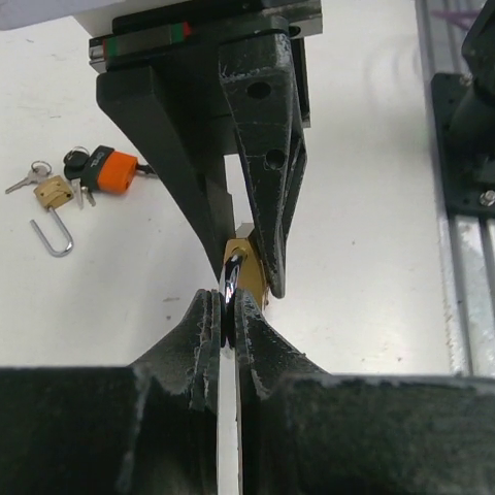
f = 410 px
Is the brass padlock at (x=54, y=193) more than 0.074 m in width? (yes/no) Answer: No.
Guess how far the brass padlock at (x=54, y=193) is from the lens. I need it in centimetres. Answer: Depth: 38.9 cm.
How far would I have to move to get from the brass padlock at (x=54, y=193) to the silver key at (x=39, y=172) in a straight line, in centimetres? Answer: It comes to 3.9 cm.
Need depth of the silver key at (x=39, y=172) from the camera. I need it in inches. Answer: Depth: 16.1 in.
